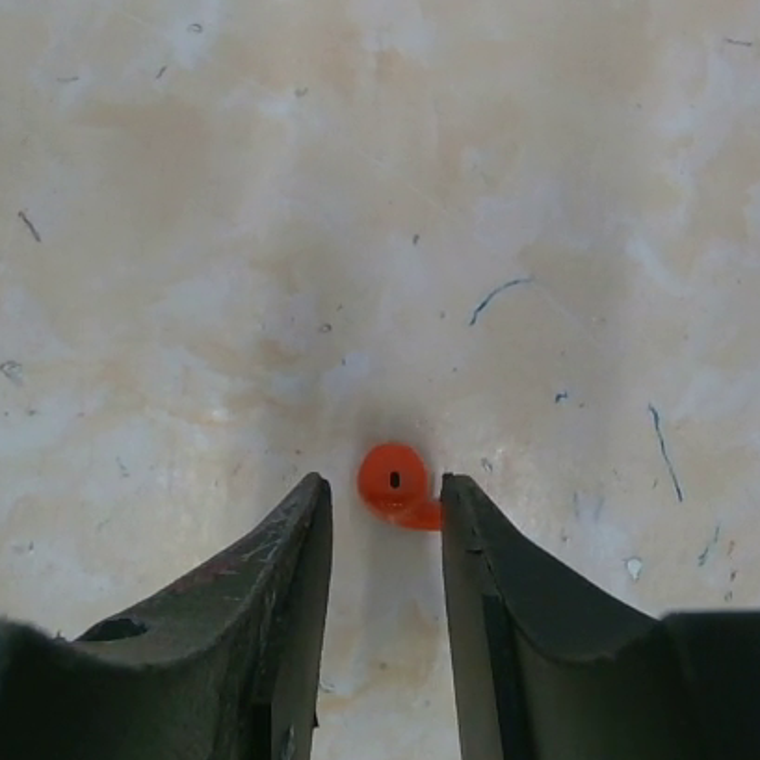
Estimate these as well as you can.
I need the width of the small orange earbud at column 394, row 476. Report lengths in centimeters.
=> around 1.5 cm
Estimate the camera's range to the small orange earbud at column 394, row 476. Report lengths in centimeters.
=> around 15.9 cm
